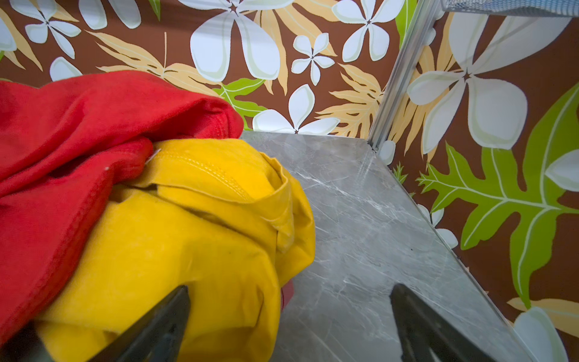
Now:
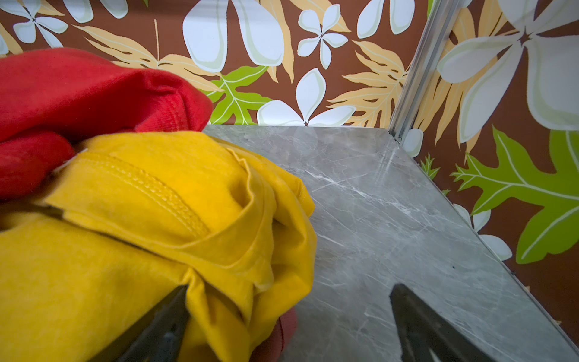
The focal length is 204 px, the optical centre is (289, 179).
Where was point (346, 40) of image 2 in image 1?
[333, 62]
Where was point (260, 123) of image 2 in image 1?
[254, 129]
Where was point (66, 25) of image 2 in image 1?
[79, 30]
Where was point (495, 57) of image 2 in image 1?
[447, 88]
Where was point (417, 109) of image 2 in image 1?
[391, 124]
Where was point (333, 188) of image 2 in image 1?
[320, 188]
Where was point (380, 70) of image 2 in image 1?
[361, 89]
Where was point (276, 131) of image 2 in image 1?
[270, 136]
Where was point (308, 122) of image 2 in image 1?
[298, 130]
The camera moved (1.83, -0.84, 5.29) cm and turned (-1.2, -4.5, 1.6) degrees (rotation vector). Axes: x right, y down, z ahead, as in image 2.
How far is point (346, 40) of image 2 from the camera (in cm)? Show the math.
In image 1: (333, 62)
Lens distortion: small, but non-square pixels can throw off triangulation
Estimated depth ~ 39.4 cm
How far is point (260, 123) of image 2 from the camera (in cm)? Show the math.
In image 1: (254, 129)
Lens distortion: small
Corrected for the turn = (254, 129) rotated by (1.2, 4.5, -1.6) degrees = (269, 126)
Disparity in x = 269 - 260 = 9 px, too small to triangulate
Estimated depth ~ 48.3 cm
